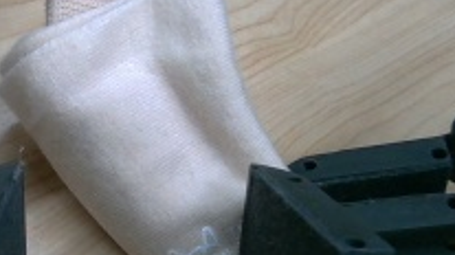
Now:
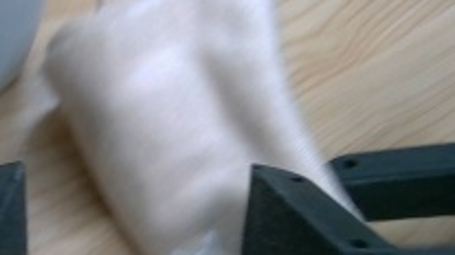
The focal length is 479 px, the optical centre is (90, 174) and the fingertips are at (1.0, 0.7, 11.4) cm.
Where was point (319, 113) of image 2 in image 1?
[270, 93]
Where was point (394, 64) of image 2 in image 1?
[346, 47]
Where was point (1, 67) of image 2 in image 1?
out of view
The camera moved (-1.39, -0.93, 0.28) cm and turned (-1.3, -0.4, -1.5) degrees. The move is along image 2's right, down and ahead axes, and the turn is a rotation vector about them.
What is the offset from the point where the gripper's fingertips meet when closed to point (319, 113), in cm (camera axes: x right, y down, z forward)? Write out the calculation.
Same point in image 1: (270, 93)
Lens distortion: small
Without the rotation = (270, 93) rotated by (1.3, 0.4, 1.5) degrees = (277, 86)
Shift in x = 277 - 319 = -42 px
Pixels from centre = 277 - 90 = 187 px
Depth = (focal length * move right - pixels from centre * move ahead) / shift = (479 * (-1.39) - 187 * 0.28) / (-42) = (-665.81 - 52.36) / (-42) = -718.17 / (-42) = 17.1 cm
Right of the camera = (x - centre x) * depth / focal length = (319 - 90) * 17.1 / 479 = 8.2 cm
Down from the camera = (y - centre y) * depth / focal length = (113 - 174) * 17.1 / 479 = -2.2 cm
From the fingertips = (right, down, depth) - fingertips = (8.2, -2.2, 17.1) - (1.0, 0.7, 11.4) = (7.2, -2.9, 5.7) cm
If I closed now, would that point be between the fingertips? no
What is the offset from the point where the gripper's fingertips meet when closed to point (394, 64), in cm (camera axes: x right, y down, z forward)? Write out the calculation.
Same point in image 1: (346, 47)
Lens distortion: small
Without the rotation = (346, 47) rotated by (1.3, 0.4, 1.5) degrees = (355, 42)
Shift in x = 355 - 394 = -39 px
Pixels from centre = 355 - 90 = 265 px
Depth = (focal length * move right - pixels from centre * move ahead) / shift = (479 * (-1.39) - 265 * 0.28) / (-39) = (-665.81 - 74.2) / (-39) = -740.01 / (-39) = 19.0 cm
Right of the camera = (x - centre x) * depth / focal length = (394 - 90) * 19.0 / 479 = 12.1 cm
Down from the camera = (y - centre y) * depth / focal length = (64 - 174) * 19.0 / 479 = -4.4 cm
From the fingertips = (right, down, depth) - fingertips = (12.1, -4.4, 19.0) - (1.0, 0.7, 11.4) = (11.1, -5.1, 7.6) cm
If I closed now, would that point be between the fingertips? no
